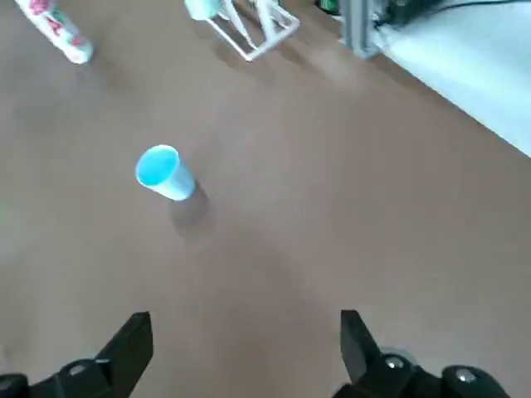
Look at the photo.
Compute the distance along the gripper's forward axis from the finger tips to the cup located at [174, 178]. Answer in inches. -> About 14.4 in.
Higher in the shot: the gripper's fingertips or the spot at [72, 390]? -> The gripper's fingertips.
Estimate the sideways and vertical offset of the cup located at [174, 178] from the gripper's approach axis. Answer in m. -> Left by 0.140 m, up by 0.047 m.
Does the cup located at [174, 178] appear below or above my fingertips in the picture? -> Above.
